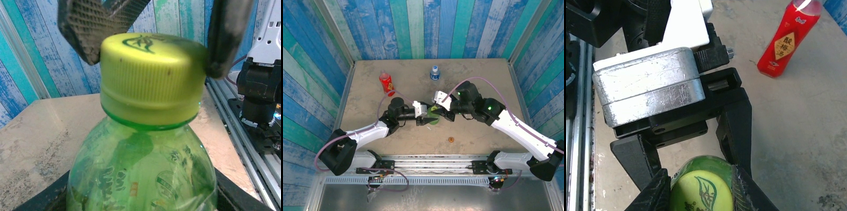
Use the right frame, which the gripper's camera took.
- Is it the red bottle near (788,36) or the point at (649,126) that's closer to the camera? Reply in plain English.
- Measured from the camera, the closer of the red bottle near (788,36) and the point at (649,126) is the point at (649,126).
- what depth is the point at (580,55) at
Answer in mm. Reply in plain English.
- The camera is separated from the point at (580,55) by 449 mm.
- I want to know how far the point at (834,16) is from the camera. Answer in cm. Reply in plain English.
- Along the camera's viewing axis, the point at (834,16) is 69.2 cm out.
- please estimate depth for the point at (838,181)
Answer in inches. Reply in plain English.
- The camera is separated from the point at (838,181) by 15.9 in.
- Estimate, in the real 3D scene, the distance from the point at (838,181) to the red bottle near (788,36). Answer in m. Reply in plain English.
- The red bottle near (788,36) lies at a distance from the point at (838,181) of about 0.293 m.
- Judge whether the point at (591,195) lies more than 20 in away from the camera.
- no
